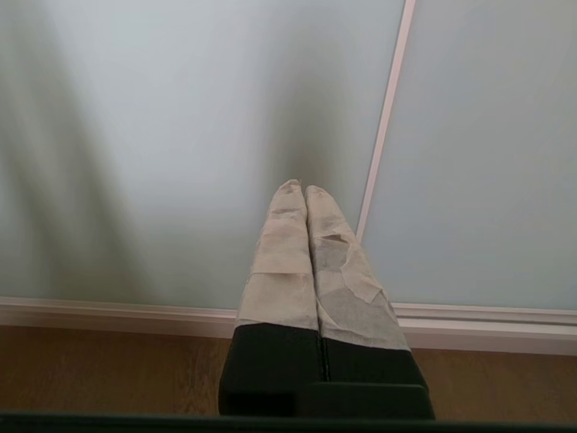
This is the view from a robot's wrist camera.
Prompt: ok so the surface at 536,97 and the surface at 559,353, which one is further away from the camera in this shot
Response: The surface at 559,353.

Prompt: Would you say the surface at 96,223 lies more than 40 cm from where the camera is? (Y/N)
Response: Y.

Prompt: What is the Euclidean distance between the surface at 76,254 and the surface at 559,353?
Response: 103.4 cm.

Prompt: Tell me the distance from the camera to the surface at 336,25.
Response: 47.8 cm.

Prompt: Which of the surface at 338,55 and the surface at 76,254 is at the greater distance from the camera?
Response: The surface at 76,254.

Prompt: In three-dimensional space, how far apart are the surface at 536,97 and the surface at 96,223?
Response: 72.0 cm.

